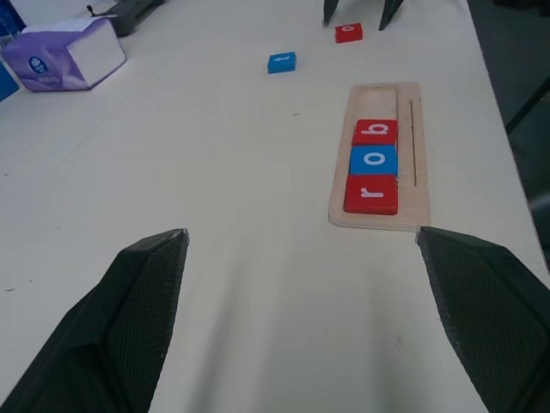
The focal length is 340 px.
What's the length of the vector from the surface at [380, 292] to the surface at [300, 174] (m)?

0.099 meters.

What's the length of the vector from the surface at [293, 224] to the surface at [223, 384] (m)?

0.094 meters.

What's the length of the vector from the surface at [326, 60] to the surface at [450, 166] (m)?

0.187 meters.

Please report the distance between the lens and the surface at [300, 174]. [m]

0.232 meters.

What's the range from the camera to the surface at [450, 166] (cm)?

21.4 centimeters.

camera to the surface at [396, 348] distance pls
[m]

0.146 meters.

